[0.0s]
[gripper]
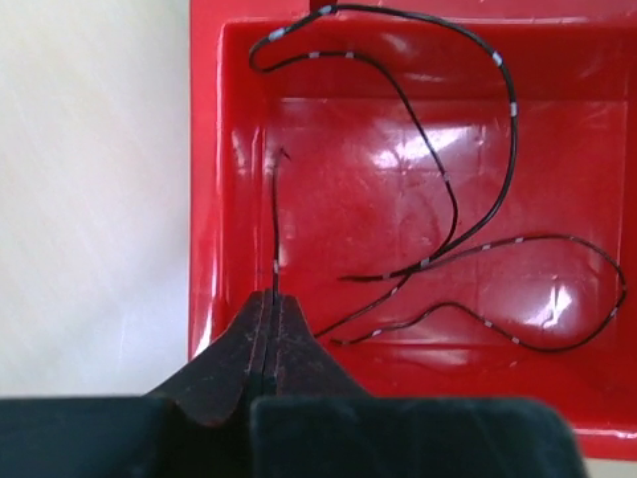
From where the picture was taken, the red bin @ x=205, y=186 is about 141 mm away.
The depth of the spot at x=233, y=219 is 158 mm.
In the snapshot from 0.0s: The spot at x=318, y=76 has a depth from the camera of 179 mm.
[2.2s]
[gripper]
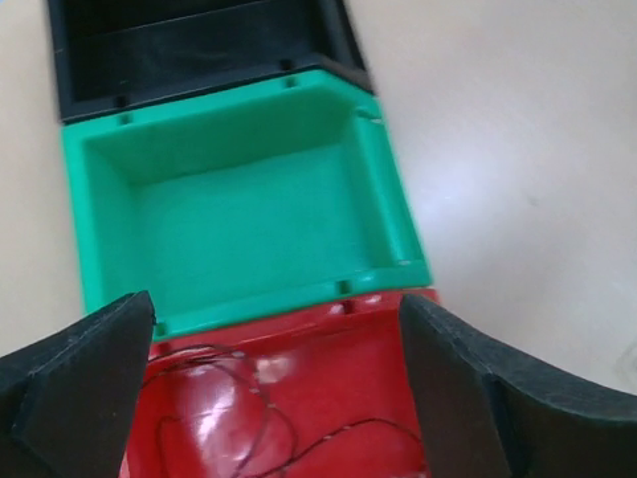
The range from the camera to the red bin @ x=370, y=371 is 310 mm.
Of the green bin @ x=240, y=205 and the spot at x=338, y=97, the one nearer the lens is the spot at x=338, y=97.
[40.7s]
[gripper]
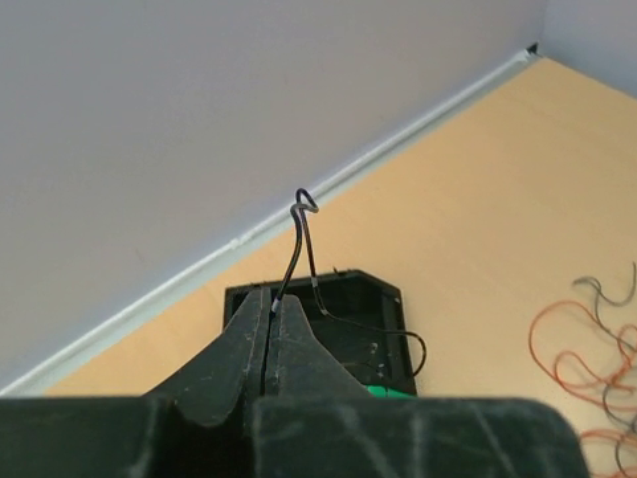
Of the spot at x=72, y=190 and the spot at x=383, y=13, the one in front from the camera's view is the spot at x=72, y=190.
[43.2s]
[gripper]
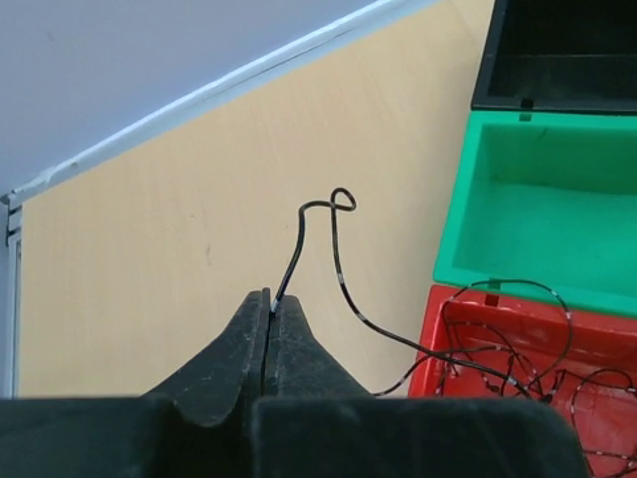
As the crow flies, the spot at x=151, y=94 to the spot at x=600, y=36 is 410 mm.
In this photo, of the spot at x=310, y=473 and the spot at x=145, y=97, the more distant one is the spot at x=145, y=97.
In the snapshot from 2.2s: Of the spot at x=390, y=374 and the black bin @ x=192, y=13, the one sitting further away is the black bin @ x=192, y=13.
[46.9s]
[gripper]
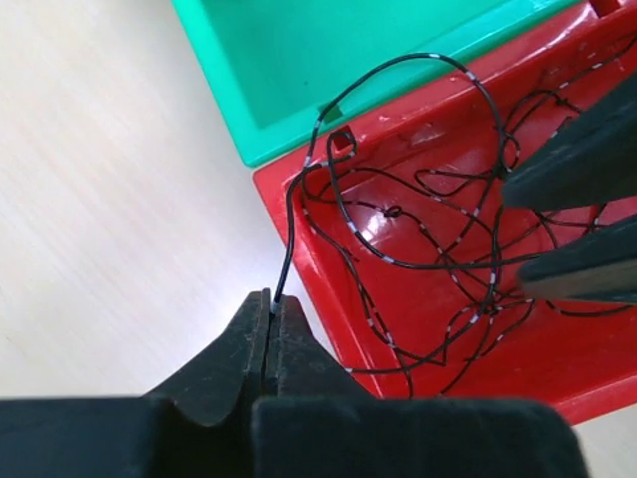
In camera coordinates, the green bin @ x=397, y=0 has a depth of 242 mm.
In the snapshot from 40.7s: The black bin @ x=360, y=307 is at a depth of 561 mm.
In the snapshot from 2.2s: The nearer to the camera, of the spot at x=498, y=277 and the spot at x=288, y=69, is the spot at x=288, y=69.
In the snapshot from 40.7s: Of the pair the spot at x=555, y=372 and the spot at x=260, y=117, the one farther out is the spot at x=260, y=117.
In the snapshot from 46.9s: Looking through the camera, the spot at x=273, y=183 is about 176 mm away.
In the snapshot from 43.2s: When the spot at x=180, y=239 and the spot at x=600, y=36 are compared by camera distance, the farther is the spot at x=180, y=239.
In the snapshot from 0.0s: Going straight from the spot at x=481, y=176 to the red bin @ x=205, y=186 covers 114 mm.
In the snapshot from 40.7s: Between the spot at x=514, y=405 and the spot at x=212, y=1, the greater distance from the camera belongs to the spot at x=212, y=1.
